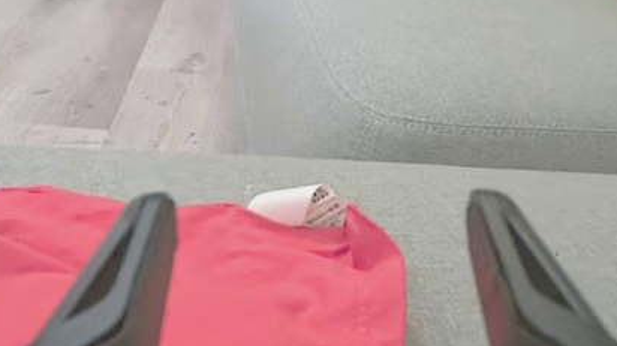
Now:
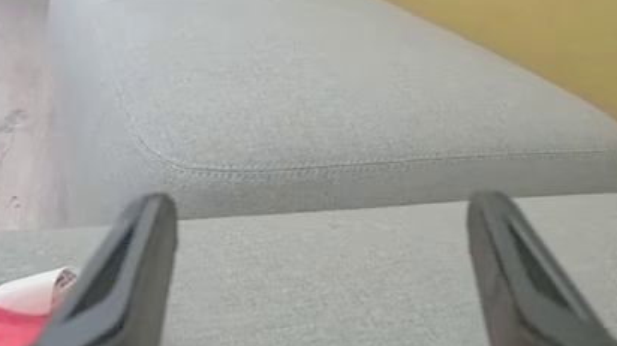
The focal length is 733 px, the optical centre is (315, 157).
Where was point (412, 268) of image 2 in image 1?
out of view
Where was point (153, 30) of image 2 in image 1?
out of view
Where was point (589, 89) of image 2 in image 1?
out of view
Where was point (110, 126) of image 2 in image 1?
[306, 70]
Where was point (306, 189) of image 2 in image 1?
[500, 149]
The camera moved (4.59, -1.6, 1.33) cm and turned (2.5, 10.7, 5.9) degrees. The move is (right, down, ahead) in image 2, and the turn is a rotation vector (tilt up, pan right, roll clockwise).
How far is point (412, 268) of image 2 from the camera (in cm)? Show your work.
Match in image 1: out of view, so can't triangulate
Estimated depth ≈ 38.1 cm
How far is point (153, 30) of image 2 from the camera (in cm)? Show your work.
Match in image 1: out of view, so can't triangulate
Estimated depth ≈ 88.1 cm
